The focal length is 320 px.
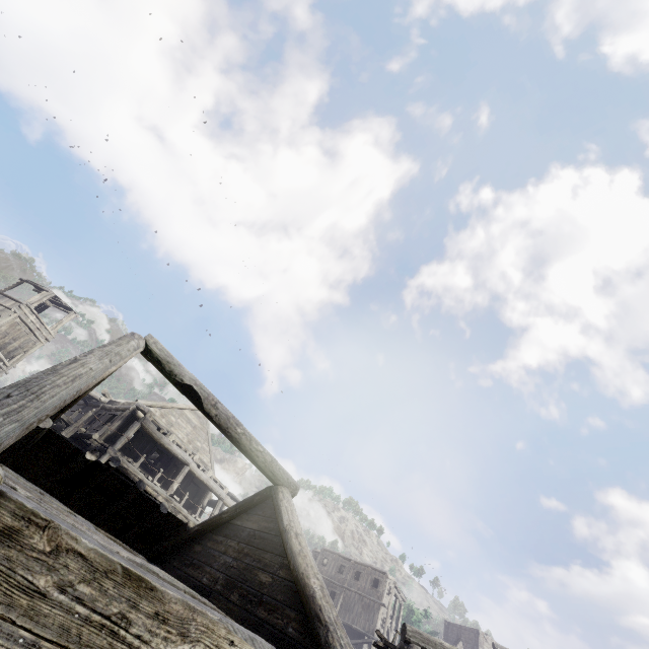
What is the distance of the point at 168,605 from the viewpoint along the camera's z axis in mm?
2131

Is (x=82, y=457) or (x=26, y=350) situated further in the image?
(x=26, y=350)

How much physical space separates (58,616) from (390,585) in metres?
45.6

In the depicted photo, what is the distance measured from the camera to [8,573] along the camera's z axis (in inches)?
68.1

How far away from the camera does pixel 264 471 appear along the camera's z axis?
7633 mm

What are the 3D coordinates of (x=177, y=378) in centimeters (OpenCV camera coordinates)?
(-323, 119, 714)

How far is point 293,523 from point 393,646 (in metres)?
7.10

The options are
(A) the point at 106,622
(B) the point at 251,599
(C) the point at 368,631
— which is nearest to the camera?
(A) the point at 106,622

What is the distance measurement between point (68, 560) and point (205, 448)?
25.7 meters

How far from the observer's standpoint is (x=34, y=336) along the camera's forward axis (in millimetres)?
22719

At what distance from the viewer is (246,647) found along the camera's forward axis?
2359 millimetres

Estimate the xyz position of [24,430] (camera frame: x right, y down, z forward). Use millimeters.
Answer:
(-2503, 885, 2711)

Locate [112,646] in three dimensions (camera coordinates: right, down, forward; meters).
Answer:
(-1.23, 1.87, 1.88)

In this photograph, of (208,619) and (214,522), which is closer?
(208,619)

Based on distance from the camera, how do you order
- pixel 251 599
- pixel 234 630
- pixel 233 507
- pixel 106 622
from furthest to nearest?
pixel 233 507 → pixel 251 599 → pixel 234 630 → pixel 106 622

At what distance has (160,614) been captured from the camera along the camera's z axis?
6.85 ft

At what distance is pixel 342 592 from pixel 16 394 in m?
45.5

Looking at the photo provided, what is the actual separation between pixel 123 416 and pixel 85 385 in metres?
19.6

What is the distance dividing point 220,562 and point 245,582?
1.23 meters

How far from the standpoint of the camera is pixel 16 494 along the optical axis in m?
1.99

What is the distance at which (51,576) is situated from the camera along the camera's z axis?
1823 millimetres

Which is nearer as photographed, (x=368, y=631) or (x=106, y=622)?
(x=106, y=622)

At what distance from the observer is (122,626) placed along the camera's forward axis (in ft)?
6.38
